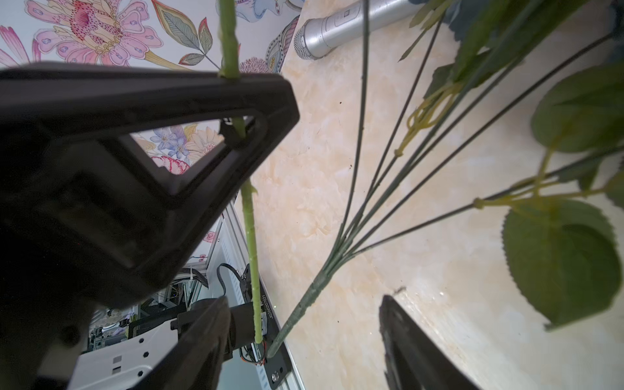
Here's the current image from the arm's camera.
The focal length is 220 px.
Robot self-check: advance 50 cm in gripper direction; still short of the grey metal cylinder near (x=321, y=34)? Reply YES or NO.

NO

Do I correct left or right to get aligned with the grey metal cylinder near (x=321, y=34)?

right

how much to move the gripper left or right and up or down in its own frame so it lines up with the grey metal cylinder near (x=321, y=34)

right: 2.0 cm; up: 12.8 cm

